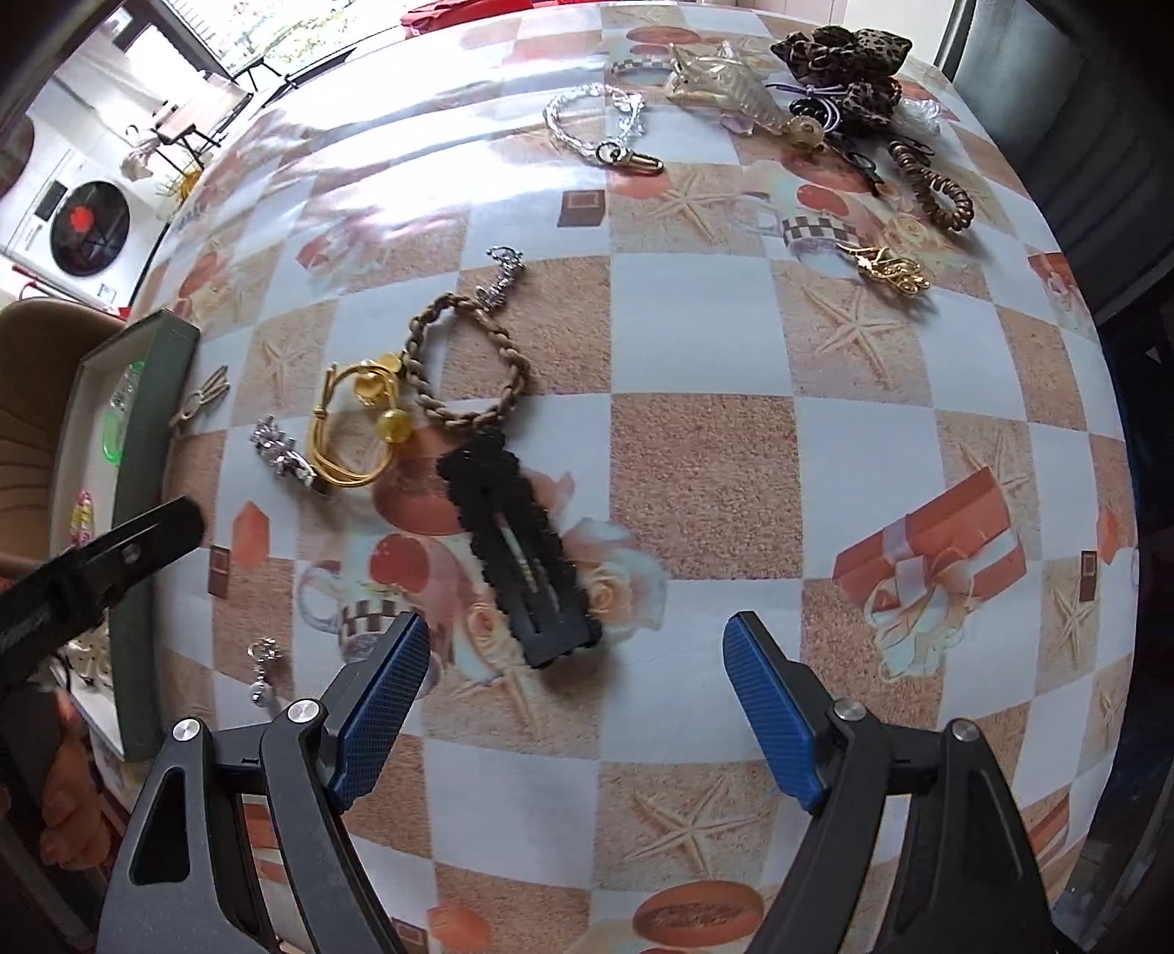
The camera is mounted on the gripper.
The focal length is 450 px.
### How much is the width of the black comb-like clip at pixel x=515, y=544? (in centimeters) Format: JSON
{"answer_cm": 2.8}

